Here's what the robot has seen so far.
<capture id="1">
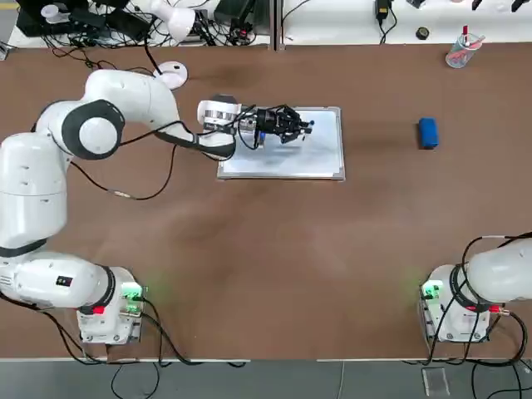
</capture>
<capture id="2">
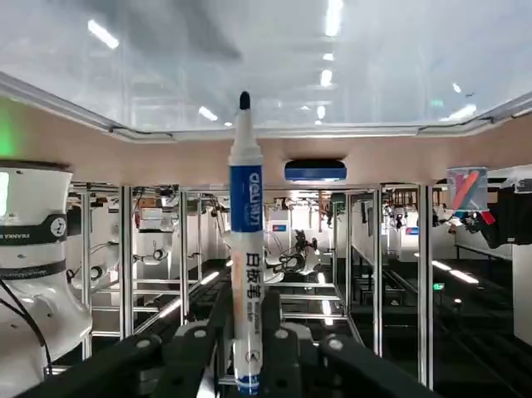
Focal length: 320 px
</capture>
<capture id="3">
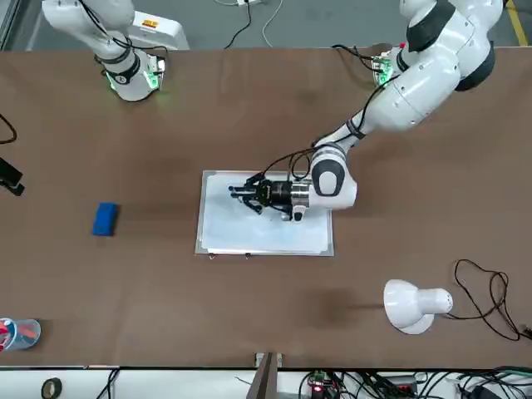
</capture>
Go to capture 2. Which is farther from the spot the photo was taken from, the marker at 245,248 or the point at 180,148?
point at 180,148
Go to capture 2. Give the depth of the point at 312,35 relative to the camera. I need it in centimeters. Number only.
11.9
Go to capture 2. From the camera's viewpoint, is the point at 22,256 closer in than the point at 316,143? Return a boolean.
false
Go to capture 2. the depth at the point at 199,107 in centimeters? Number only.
20.9
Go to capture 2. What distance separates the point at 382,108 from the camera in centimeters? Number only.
21.2
